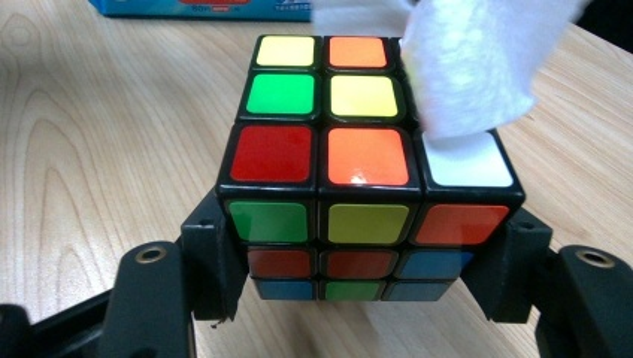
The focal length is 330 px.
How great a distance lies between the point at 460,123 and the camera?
0.221 feet

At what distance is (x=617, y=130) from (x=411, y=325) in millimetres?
226

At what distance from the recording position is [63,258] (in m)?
0.133

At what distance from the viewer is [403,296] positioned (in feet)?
0.318

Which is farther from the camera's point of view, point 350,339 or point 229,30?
point 229,30

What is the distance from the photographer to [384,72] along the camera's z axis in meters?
0.084

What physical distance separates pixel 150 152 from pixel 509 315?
0.172m

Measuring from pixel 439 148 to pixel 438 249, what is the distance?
0.082 ft

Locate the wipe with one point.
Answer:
(476, 67)

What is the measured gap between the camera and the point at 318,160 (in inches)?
2.67

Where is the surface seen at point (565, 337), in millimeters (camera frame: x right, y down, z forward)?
(48, 31, 62)

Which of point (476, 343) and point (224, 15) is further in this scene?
point (224, 15)

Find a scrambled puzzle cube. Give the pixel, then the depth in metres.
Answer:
(351,163), 0.067 metres

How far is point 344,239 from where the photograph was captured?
0.075m

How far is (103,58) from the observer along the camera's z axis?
0.715 ft

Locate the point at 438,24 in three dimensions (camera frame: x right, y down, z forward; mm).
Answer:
(25, -32, 67)

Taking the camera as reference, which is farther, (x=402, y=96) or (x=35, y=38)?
(x=35, y=38)

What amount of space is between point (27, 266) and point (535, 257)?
0.576ft

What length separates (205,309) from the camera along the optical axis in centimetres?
7.4
